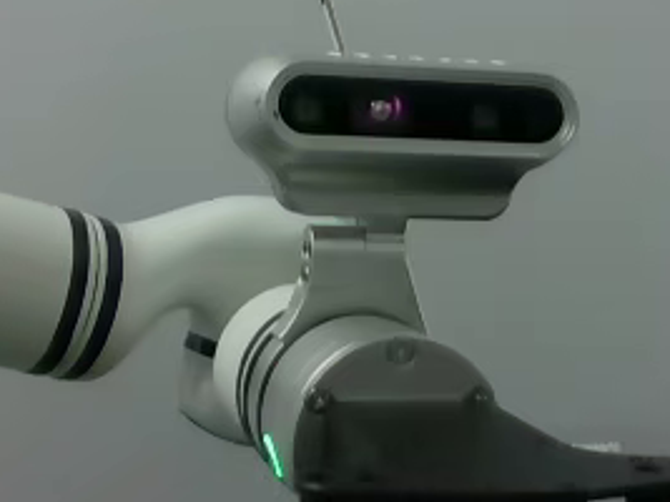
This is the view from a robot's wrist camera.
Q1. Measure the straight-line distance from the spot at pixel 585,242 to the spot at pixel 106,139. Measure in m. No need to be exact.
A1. My estimate is 0.23 metres.

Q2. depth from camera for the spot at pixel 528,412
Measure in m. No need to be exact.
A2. I'd say 0.72 metres.

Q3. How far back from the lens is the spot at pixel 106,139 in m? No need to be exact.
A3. It's about 0.70 metres away.

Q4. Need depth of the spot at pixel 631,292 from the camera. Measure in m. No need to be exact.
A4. 0.72 metres from the camera.

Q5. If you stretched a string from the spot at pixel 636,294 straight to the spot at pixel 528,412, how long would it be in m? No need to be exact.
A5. It's about 0.08 metres.

